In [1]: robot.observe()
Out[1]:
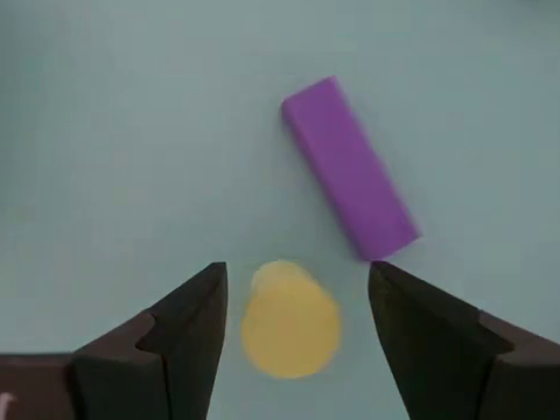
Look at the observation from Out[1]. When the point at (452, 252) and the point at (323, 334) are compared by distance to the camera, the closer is the point at (323, 334).
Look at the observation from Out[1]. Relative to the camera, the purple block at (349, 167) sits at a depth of 15.2 centimetres.
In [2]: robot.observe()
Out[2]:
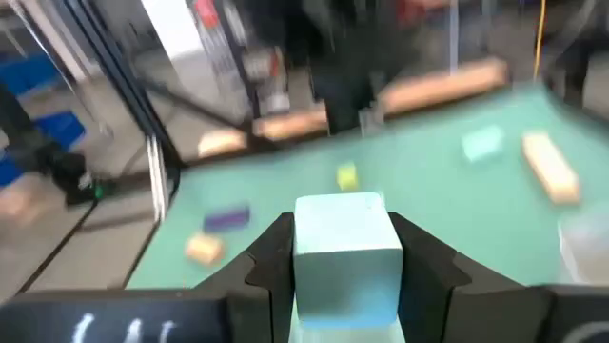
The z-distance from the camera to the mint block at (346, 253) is 8.0 centimetres.
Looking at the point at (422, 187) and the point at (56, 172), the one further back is the point at (56, 172).
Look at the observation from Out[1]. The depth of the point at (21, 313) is 15.6 centimetres.
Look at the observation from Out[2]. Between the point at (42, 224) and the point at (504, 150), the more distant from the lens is the point at (42, 224).
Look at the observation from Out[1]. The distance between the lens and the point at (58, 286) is 15.7 centimetres.
